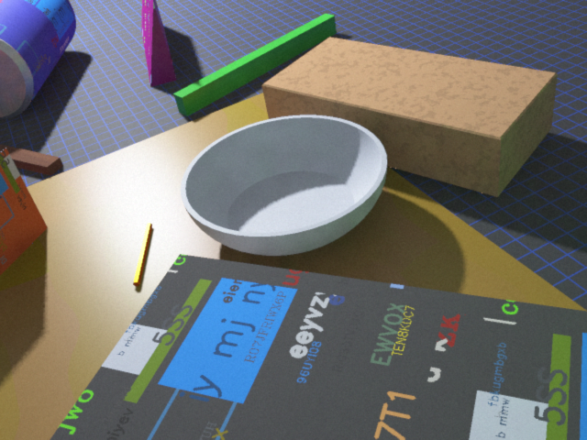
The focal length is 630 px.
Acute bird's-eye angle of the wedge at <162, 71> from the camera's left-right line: 76°
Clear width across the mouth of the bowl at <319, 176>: 9.2 cm
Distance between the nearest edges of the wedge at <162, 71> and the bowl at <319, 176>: 14.7 cm
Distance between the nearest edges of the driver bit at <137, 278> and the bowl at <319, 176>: 3.0 cm
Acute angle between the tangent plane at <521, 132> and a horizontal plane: 90°
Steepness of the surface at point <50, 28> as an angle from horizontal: 81°
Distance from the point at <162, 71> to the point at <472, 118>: 24.5 cm
